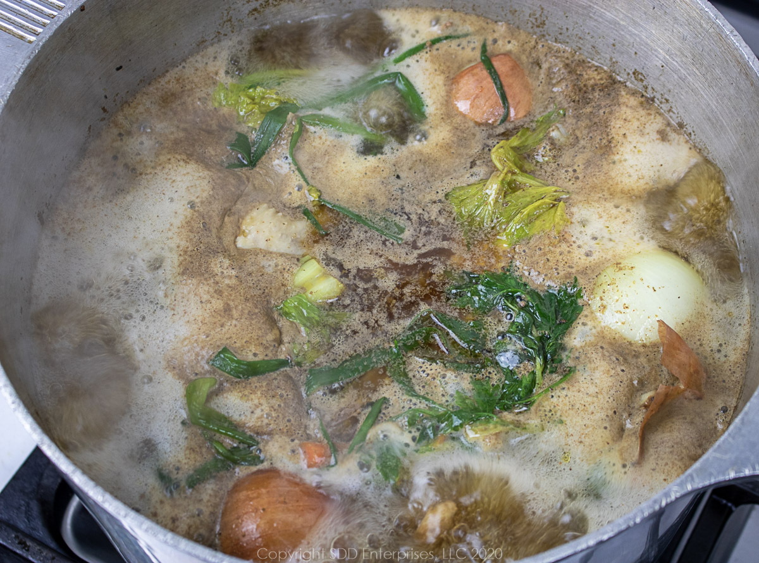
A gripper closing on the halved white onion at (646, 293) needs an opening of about 6.7 centimeters.
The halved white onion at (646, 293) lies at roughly 55.3 centimeters from the camera.
